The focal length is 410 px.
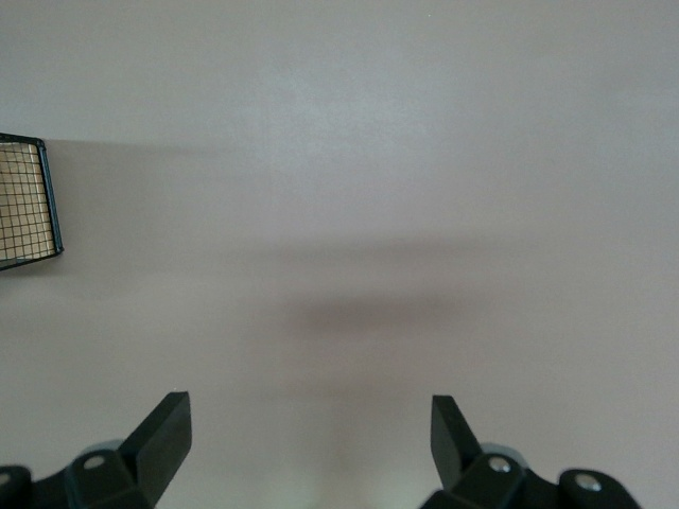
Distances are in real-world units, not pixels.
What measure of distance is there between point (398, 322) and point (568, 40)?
42.0 cm

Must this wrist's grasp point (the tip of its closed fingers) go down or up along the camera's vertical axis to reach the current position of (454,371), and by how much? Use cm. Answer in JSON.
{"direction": "down", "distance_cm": 10.8}

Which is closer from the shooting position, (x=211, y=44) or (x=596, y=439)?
(x=211, y=44)

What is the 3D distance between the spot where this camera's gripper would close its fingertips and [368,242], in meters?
0.406

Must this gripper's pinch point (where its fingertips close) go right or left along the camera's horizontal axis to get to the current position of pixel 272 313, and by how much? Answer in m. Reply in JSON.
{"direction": "left", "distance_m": 0.088}

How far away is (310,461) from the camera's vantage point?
2.060 ft

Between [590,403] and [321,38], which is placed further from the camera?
[590,403]

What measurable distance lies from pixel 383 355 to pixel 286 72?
0.405 metres

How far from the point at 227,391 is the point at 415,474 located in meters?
0.314

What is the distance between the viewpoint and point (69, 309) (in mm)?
589

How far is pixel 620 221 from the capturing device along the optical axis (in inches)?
21.47

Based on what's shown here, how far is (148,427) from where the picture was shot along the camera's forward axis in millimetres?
123

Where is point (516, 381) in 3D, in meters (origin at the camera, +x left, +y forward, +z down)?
(-0.253, 0.594, 0.182)

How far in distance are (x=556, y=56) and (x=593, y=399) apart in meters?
0.479

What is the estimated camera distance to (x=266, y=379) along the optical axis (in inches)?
23.73

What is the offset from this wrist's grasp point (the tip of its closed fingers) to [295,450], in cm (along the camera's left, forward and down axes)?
(6.1, 46.1, 23.7)

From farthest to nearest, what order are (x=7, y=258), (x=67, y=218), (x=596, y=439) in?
1. (x=596, y=439)
2. (x=67, y=218)
3. (x=7, y=258)

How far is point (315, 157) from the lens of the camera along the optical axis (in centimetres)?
53.9

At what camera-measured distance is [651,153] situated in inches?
20.76

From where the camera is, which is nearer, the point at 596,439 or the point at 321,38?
the point at 321,38

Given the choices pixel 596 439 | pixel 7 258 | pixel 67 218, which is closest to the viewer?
pixel 7 258

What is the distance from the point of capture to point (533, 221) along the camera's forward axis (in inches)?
21.59

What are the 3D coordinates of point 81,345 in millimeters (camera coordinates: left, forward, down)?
(385, 600, 131)

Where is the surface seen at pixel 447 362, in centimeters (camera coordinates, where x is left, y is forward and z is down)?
(-15.1, 59.0, 15.3)

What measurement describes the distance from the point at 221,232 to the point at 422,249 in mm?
276

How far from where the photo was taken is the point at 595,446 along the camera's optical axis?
611mm

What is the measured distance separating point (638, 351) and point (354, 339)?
1.328ft
